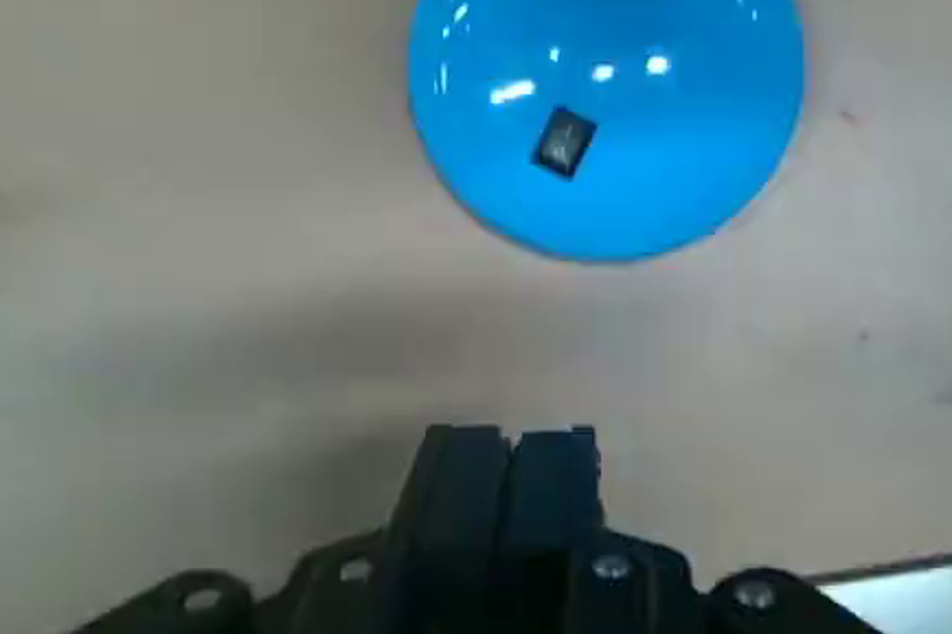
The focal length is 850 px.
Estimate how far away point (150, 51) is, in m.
0.306
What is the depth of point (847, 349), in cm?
29.9
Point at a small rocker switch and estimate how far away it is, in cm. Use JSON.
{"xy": [562, 141], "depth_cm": 26.8}
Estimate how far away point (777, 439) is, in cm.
29.6
